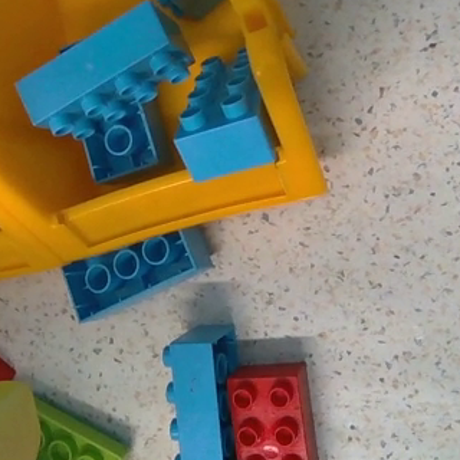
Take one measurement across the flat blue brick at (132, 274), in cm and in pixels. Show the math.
Physical span ≈ 6.7 cm
Endpoints: (71, 294), (208, 251)
Span in pixels = √((208 − 71)² + (294 − 251)²) = 144 px
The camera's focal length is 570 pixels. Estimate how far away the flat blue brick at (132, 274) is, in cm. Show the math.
Distance = focal length × physical span / span in pixels = 570 × 6.7 / 144 = 26.5 cm
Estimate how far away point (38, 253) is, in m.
0.242
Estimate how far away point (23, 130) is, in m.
0.227
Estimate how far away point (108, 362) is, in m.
0.280
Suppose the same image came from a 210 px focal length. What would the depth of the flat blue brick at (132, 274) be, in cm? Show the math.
Distance = focal length × physical span / span in pixels = 210 × 6.7 / 144 = 9.8 cm
